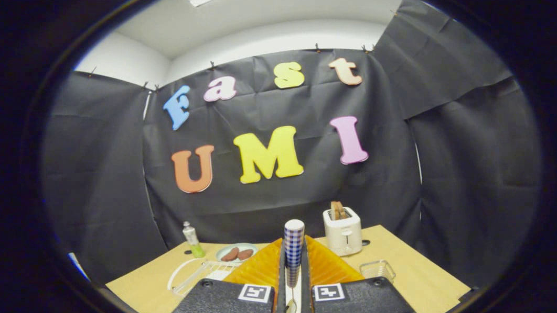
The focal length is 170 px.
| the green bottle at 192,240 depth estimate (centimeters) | 57.8 |
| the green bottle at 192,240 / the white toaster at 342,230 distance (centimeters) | 62.4 |
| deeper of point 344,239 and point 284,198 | point 284,198 |
